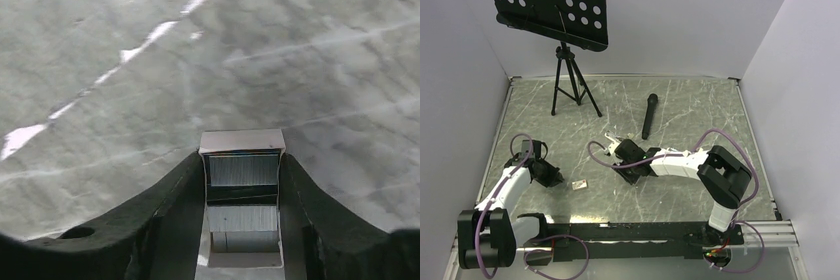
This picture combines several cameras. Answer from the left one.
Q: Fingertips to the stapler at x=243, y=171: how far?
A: 0.6 cm
